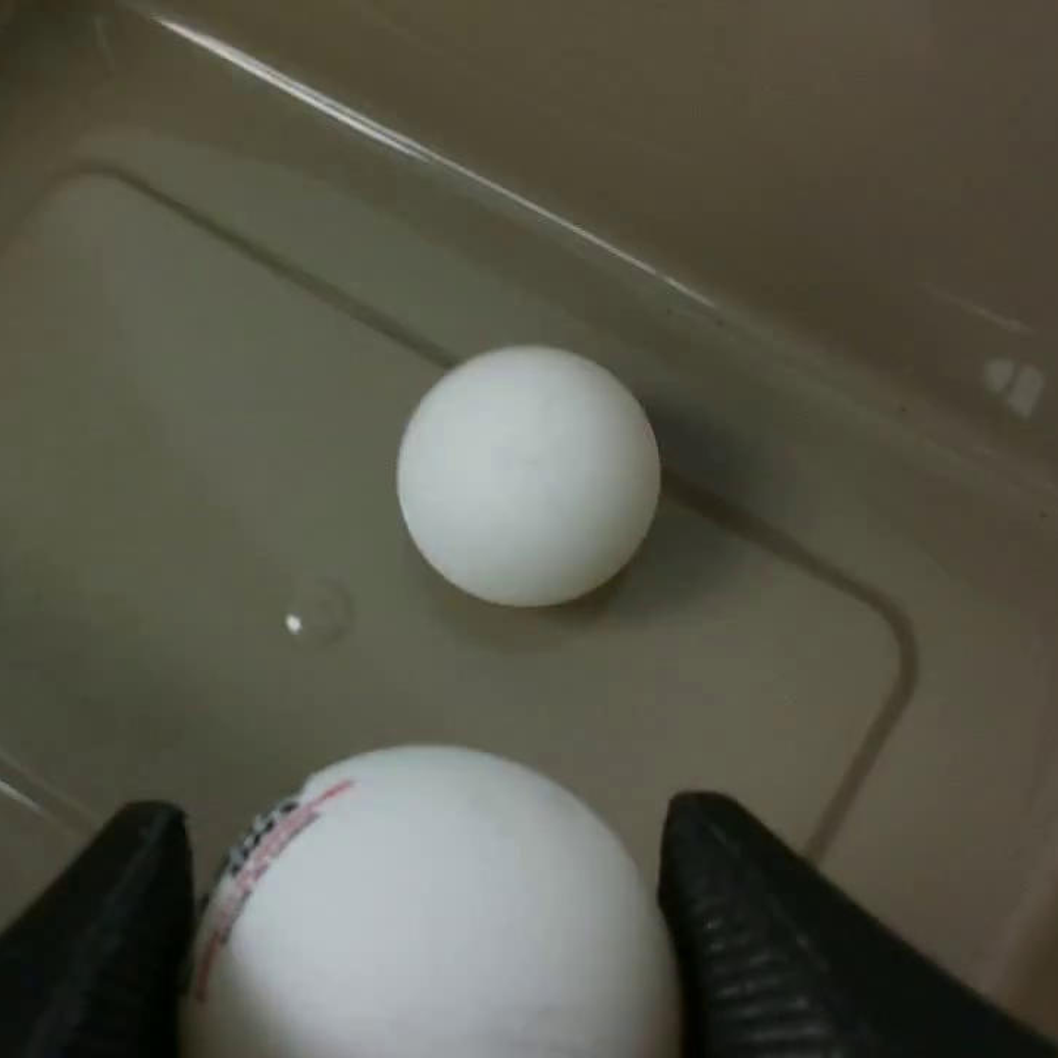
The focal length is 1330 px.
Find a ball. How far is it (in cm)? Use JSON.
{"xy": [431, 923], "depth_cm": 9.2}
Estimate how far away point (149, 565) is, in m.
0.226
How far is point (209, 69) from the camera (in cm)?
25.4
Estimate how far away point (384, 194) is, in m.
0.245
